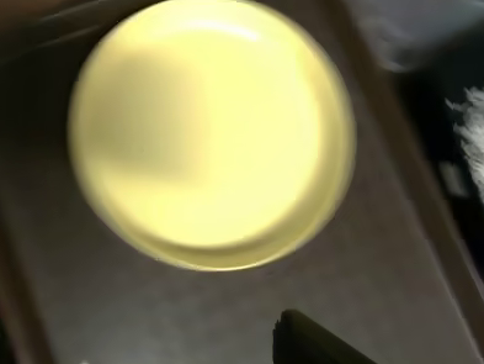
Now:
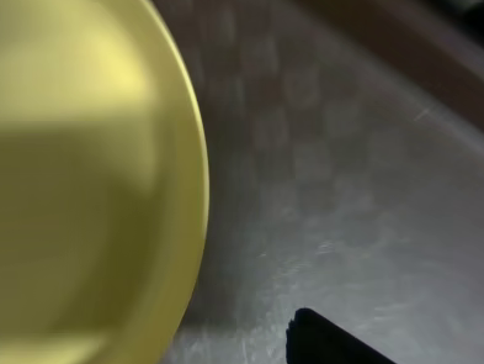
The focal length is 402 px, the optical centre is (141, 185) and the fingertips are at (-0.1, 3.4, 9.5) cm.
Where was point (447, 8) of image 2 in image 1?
[445, 189]
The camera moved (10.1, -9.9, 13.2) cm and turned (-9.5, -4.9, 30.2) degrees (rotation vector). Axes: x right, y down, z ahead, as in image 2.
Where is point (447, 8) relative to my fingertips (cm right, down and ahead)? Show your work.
Same point in image 1: (445, 189)
Lens distortion: too large to triangulate
Estimated depth: about 11.8 cm
Right of the camera: about 9.1 cm
Down from the camera: about -5.3 cm
Offset = (right, down, depth) - fingertips = (9.1, -5.3, 11.8) - (-0.1, 3.4, 9.5) = (9.2, -8.7, 2.3) cm
Is that point where the fingertips would close? no
